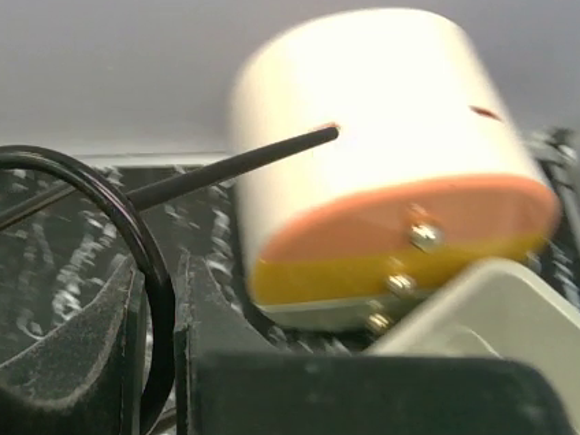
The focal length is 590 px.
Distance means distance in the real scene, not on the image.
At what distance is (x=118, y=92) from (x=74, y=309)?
23.4 cm

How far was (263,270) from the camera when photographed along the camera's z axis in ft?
1.487

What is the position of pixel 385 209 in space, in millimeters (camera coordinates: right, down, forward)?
(60, -5, 404)

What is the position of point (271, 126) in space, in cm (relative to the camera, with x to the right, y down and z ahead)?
(-1.5, -6.9, 45.2)

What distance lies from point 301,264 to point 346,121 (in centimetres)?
11.2

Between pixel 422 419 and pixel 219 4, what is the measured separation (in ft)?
1.776

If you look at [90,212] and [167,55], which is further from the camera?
[90,212]

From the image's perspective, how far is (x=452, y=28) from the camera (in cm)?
50.0

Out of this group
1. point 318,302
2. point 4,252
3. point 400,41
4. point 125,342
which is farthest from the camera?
point 4,252

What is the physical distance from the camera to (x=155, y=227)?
644 mm

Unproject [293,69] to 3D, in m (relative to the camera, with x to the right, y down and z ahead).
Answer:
(0.001, -0.114, 0.458)

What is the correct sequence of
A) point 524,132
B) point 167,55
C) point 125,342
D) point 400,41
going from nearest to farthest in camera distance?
point 125,342, point 400,41, point 167,55, point 524,132

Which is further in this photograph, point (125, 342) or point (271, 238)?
point (271, 238)

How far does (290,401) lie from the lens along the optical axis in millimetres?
33

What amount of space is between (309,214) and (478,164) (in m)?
0.111

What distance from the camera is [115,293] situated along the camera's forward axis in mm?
111

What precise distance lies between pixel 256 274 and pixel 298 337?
0.513 ft

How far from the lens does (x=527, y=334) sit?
0.516 meters

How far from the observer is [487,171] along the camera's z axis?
0.401 metres

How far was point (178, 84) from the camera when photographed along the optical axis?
0.610 meters

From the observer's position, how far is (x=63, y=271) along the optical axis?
1.996 feet

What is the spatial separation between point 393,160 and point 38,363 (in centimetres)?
33.8

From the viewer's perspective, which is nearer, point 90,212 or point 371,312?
point 371,312
